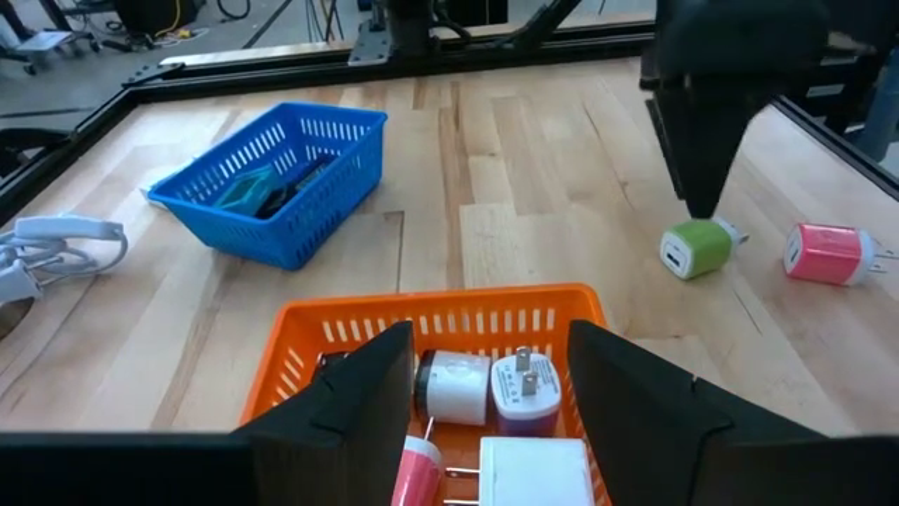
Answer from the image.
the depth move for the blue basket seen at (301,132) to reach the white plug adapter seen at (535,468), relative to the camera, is closer
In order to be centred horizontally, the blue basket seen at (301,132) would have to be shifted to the right.
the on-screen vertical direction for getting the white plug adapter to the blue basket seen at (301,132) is up
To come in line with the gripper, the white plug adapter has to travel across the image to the left.
